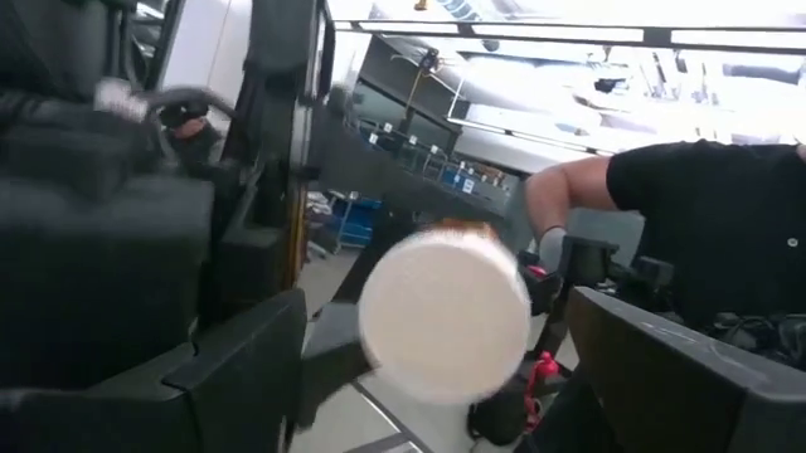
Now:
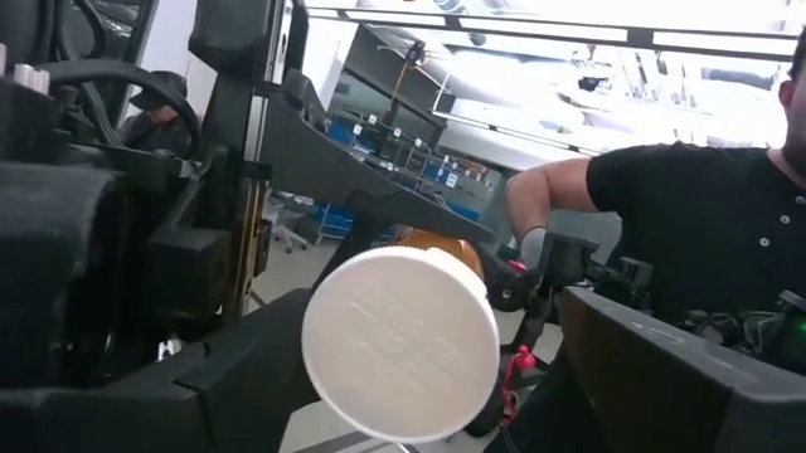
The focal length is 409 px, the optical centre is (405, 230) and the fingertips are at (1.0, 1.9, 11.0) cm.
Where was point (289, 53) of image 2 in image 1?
[322, 67]
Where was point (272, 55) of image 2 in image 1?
[311, 70]
